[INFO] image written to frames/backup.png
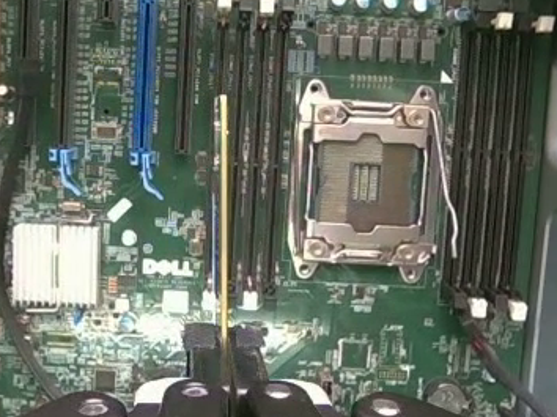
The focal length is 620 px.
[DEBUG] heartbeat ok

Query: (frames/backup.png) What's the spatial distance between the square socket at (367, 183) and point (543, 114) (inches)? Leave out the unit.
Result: 3.9
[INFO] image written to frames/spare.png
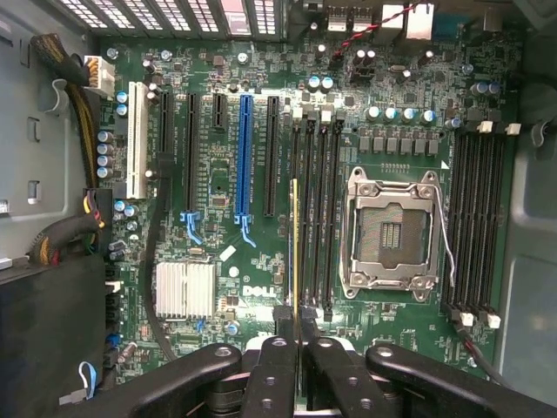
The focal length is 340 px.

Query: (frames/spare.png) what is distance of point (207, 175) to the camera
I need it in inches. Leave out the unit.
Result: 10.5
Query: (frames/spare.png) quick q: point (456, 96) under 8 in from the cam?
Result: no
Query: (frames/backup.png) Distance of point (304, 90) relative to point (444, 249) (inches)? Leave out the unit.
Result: 4.4
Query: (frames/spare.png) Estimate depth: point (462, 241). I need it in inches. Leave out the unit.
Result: 10.3
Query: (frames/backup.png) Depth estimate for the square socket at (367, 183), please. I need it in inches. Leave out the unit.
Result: 13.0
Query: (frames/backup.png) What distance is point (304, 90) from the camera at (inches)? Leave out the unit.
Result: 12.6
